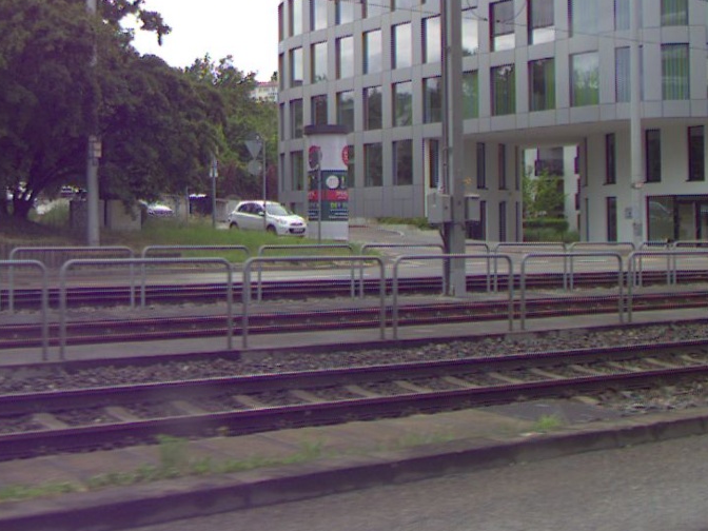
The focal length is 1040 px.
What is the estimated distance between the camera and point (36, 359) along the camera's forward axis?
9.27 metres

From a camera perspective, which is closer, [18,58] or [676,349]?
[676,349]

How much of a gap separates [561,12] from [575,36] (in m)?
1.63

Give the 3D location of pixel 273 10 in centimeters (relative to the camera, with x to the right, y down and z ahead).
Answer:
(-589, -1800, 7612)

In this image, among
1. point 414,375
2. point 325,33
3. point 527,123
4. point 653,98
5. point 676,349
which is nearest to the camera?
point 414,375

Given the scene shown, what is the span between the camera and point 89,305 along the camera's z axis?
1419cm

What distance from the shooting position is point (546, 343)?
12541 millimetres

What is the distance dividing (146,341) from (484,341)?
4.38m

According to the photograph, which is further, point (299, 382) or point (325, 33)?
point (325, 33)

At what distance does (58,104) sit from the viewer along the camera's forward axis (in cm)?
2985

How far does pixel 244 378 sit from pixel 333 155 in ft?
91.0

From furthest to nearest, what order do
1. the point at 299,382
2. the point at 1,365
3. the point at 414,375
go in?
the point at 414,375, the point at 299,382, the point at 1,365

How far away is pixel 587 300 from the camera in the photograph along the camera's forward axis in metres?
17.3

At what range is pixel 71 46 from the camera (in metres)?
25.4

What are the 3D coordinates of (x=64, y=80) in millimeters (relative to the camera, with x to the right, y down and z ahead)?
(-7367, -4565, 25715)

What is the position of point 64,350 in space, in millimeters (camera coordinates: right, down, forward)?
(-2702, 793, 9531)

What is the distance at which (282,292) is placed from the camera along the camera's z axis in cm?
1778

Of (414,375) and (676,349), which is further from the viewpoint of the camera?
(676,349)

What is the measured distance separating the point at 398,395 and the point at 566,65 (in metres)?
51.7

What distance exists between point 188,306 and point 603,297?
663 cm

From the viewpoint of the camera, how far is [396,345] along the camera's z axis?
12.1 m

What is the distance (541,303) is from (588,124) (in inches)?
1980

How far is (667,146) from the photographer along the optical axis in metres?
61.4
